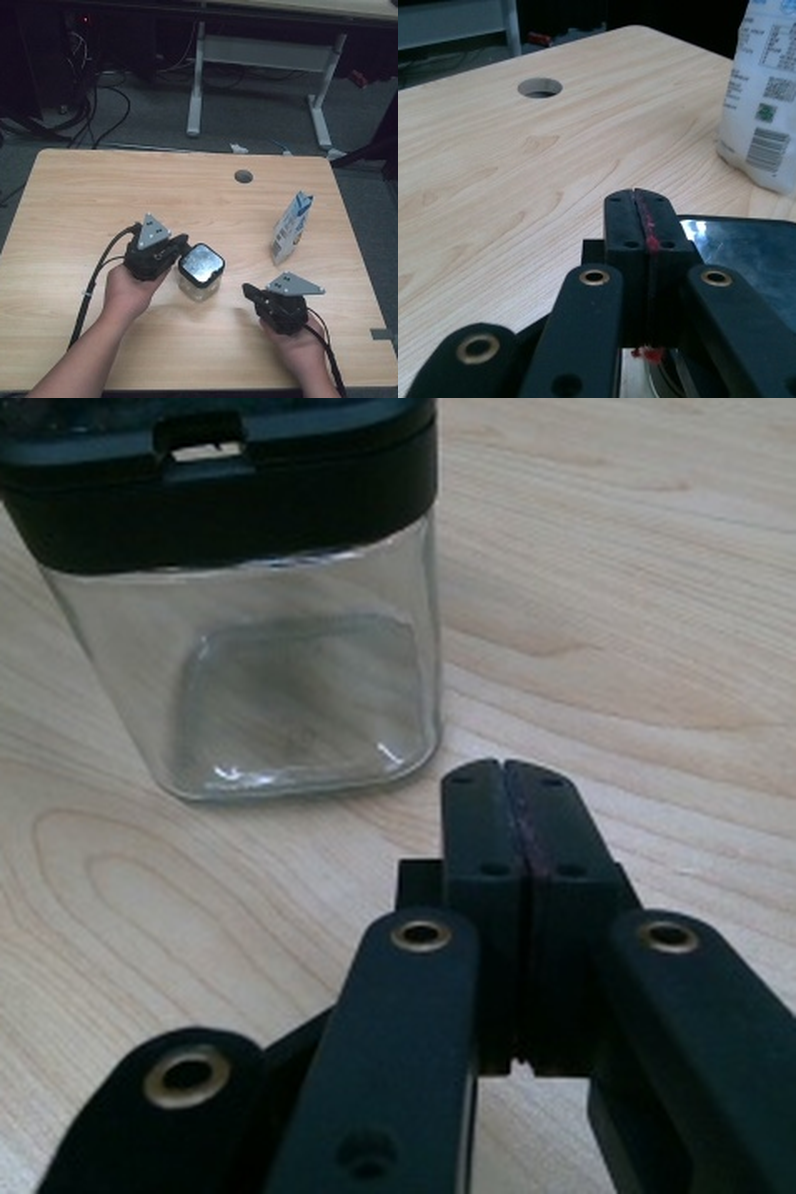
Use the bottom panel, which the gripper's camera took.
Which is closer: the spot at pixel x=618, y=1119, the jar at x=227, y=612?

The spot at pixel x=618, y=1119

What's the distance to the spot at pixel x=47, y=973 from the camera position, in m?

0.150 m

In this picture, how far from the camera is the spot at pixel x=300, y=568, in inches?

4.9 in

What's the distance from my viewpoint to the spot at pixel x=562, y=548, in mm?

230 mm

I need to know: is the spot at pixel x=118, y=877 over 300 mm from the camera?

No

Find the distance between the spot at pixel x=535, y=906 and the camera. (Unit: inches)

3.1 in

